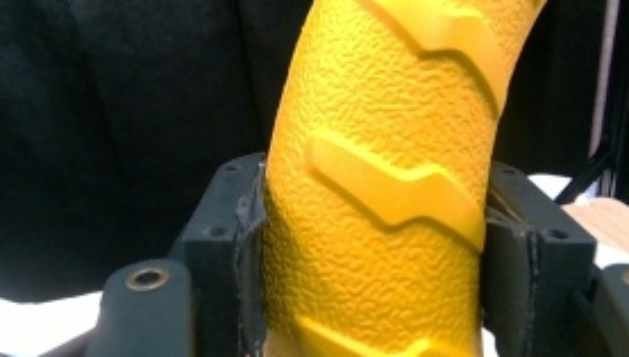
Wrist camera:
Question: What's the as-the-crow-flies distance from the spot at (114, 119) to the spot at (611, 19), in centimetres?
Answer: 131.1 centimetres

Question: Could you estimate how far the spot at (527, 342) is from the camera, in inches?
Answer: 3.0 inches

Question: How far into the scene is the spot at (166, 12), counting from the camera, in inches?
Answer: 44.5 inches

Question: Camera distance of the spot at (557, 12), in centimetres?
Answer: 132.4 centimetres

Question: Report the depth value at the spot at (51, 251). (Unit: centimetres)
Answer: 135.0 centimetres

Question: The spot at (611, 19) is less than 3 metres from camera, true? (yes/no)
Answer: yes

